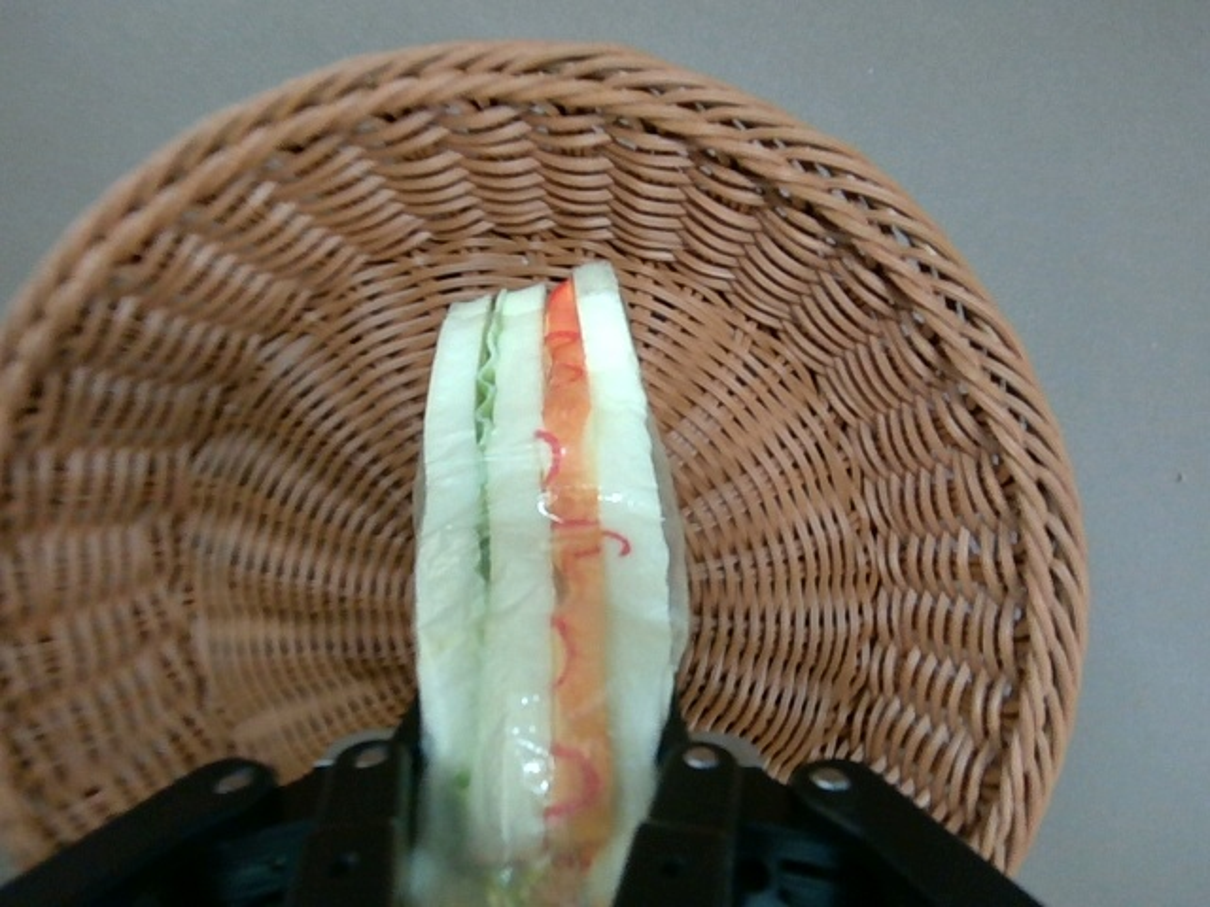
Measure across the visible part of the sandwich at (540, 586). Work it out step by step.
True span ≈ 5.3 cm
Edges: (414, 580), (686, 593)
Apparent span = √((686 - 414)² + (593 - 580)²) = 272 px
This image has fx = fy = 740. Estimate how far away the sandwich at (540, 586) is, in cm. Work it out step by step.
Depth = focal length · true span / apparent span = 740 · 5.3 / 272 = 14.4 cm
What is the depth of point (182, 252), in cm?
18.3
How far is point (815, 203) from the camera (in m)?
0.17
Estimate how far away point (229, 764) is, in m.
0.11
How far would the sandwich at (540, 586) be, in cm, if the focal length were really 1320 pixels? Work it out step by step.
Depth = focal length · true span / apparent span = 1320 · 5.3 / 272 = 25.7 cm
